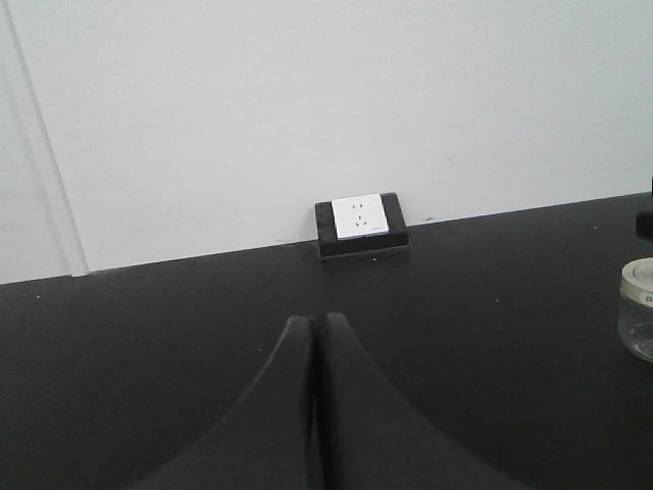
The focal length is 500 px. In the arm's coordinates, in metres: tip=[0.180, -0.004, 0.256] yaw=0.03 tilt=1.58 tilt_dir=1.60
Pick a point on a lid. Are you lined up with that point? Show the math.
Lid: at (636, 288)
Spot straight below the gripper: below the image
Error right in the image ≈ 0.272 m
Error up in the image ≈ 0.290 m
Image right, in the arm's axes = (cos(yaw), sin(yaw)) = (cos(0.03), sin(0.03)) = (1.000, 0.030)
Image up, in the arm's axes = (-sin(yaw), cos(yaw)) = (-0.030, 1.000)
Move = error right · image right + error up · image up = 0.272 · (1.000, 0.030) + 0.290 · (-0.030, 1.000) = (0.263, 0.298) m
Goal = tip + move = (0.180, -0.004) + (0.263, 0.298) = (0.443, 0.294) m
Distance to move = √(0.263² + 0.298²) = 0.397 m
Lined up (within 0.02 m)? 0.397 ≥ 0.02, so no
